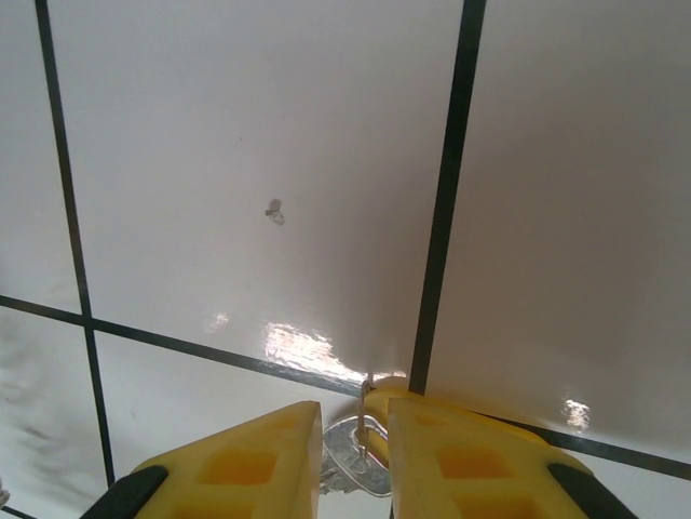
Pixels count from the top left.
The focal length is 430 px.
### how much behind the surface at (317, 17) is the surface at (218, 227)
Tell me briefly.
0.021 m behind.

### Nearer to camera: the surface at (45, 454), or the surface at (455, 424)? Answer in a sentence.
Pretty sure it's the surface at (455, 424).

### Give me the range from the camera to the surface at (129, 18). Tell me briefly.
Around 0.095 m.

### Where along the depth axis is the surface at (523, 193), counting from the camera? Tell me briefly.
Close to 0.082 m.

